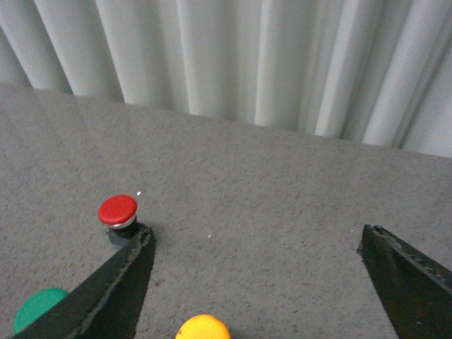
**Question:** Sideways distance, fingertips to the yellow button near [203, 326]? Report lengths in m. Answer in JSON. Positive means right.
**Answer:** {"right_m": -0.024}

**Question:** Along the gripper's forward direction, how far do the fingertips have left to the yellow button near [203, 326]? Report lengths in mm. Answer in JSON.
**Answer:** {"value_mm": 40}

